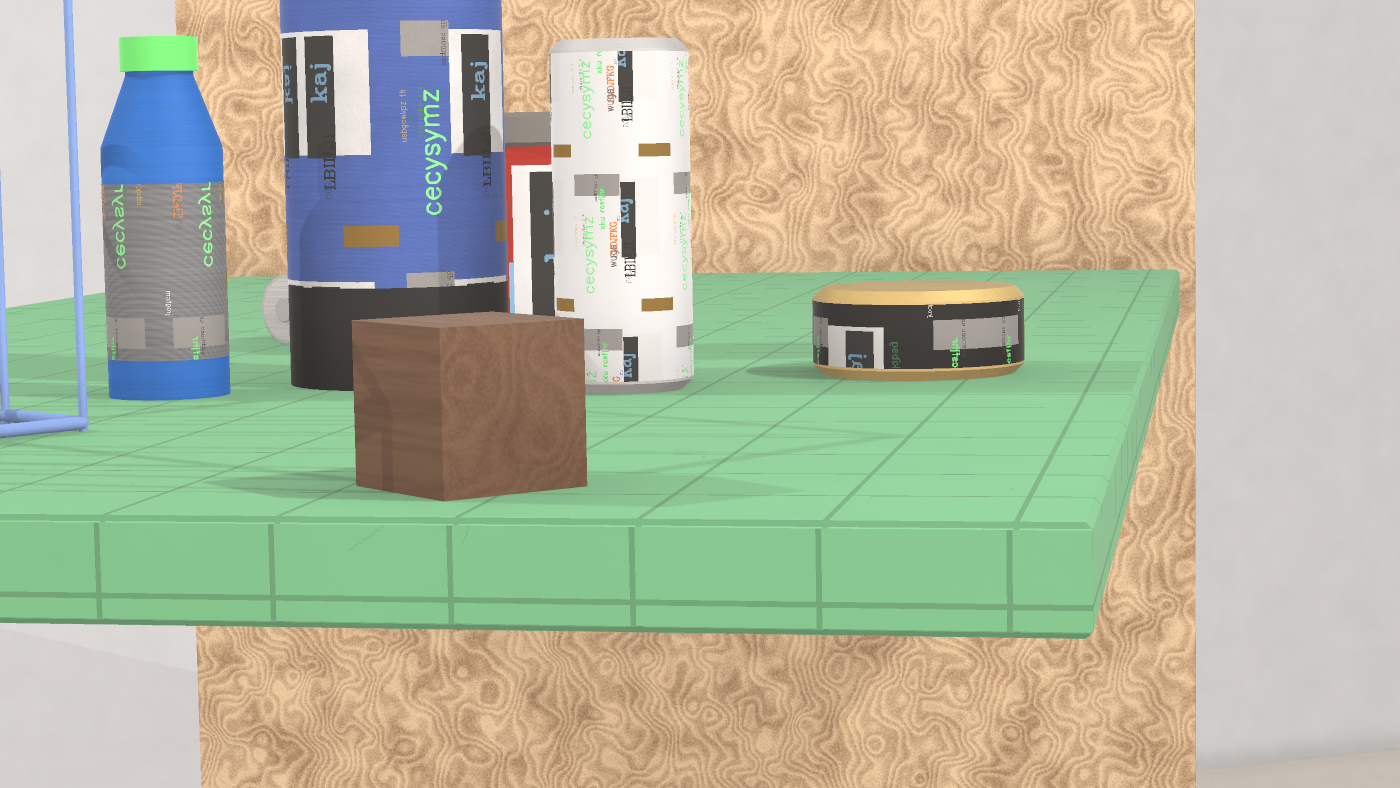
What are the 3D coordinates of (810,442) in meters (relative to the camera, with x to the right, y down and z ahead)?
(0.035, 0.015, 0.931)

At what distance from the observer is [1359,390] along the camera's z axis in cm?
448.5

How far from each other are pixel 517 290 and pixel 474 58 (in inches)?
5.73

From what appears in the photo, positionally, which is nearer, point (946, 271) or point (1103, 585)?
point (1103, 585)

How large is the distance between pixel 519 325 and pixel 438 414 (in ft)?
0.114

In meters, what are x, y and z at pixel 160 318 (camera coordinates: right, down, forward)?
(-0.205, -0.029, 1.111)

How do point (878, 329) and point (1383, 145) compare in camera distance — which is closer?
point (878, 329)

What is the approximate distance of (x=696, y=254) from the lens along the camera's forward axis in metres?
1.983

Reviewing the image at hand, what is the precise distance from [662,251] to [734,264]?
0.877 metres

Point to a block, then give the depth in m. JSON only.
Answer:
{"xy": [469, 404], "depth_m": 0.803}

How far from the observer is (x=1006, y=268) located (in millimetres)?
1947

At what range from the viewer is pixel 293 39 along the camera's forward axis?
1.143 meters

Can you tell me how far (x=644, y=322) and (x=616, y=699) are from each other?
951 millimetres

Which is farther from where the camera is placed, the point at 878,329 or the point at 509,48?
the point at 509,48

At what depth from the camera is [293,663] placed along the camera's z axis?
2063 mm

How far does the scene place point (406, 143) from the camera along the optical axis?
113.0cm

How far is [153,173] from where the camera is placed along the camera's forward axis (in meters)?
1.106

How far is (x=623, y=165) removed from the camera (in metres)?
1.096
